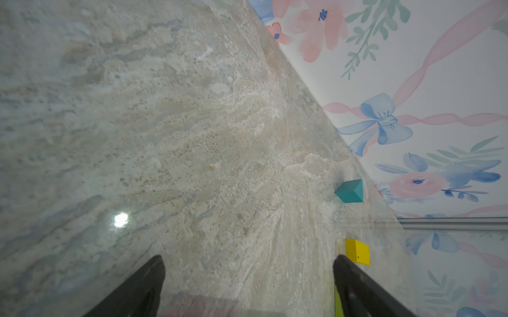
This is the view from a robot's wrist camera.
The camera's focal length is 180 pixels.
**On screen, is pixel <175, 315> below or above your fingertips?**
below

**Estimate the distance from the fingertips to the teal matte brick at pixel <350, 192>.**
approximately 248 mm

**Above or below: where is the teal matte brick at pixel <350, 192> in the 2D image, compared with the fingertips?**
above

